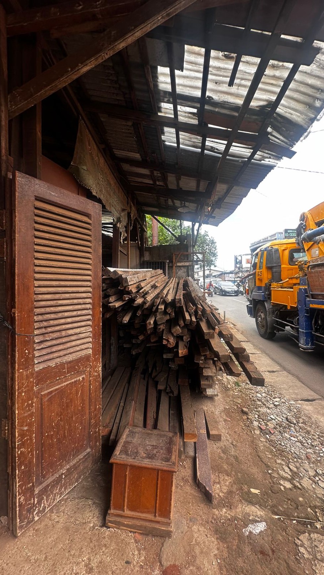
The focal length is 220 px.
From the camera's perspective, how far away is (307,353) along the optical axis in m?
6.34

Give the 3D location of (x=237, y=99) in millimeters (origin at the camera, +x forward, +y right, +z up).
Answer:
(2566, 868, 2159)

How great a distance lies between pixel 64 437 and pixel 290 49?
13.0 ft

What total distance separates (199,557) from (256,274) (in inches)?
301

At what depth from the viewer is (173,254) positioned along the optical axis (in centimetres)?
939

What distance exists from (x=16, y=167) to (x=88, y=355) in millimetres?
1810

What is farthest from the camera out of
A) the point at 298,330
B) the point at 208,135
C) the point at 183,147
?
the point at 298,330

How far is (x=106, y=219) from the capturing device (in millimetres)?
5398

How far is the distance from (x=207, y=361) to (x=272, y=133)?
309cm

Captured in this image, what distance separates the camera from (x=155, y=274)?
5.01 m

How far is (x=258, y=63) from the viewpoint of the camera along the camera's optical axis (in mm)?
2129

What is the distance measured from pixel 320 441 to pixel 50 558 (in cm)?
327

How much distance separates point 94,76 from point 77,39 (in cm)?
38

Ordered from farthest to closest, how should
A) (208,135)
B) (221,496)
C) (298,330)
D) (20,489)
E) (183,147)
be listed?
(298,330) > (183,147) > (208,135) > (221,496) > (20,489)

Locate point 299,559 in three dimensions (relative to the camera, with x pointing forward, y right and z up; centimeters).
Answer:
(172, 105, -209)

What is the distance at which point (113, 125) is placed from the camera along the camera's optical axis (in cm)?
338

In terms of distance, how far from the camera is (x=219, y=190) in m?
4.80

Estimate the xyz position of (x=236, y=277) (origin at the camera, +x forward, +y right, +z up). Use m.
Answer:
(26.72, 8.88, 1.24)

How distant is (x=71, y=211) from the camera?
210 cm

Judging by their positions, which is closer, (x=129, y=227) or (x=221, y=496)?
(x=221, y=496)

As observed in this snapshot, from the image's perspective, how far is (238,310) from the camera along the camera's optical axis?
13422 mm

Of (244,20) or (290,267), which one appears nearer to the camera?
(244,20)

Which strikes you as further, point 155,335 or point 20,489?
point 155,335
